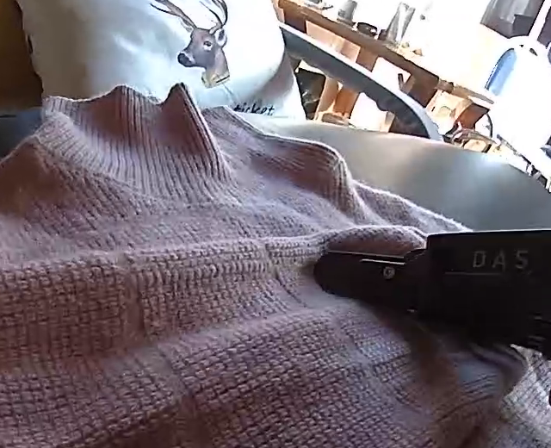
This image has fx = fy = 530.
Q: Does pixel 221,258 fall at a range of less than 120 mm from the camera?
A: nope
Q: What's the depth of pixel 27,223 in this frame in mm? A rough figure will do.
A: 177
Q: Check which of pixel 74,295 and pixel 46,239 is farther from the camera.
A: pixel 46,239
Q: Compute the depth of pixel 175,412 in camera coordinates. (in mm) A rough figure will do.
A: 118
Q: Depth to pixel 474,345, please. (in mm) A rough figure will do.
A: 180
